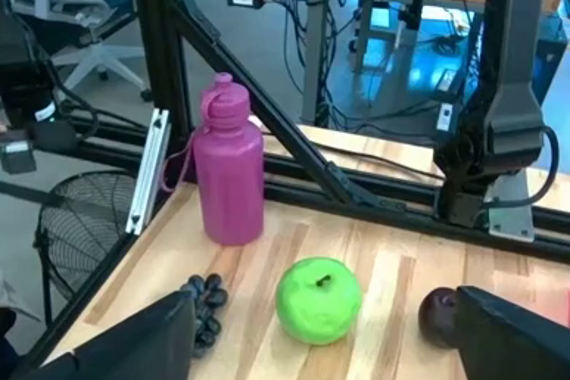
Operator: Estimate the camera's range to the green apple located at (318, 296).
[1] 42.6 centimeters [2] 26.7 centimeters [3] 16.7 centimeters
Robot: 1
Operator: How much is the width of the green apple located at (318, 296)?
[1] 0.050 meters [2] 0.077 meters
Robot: 2
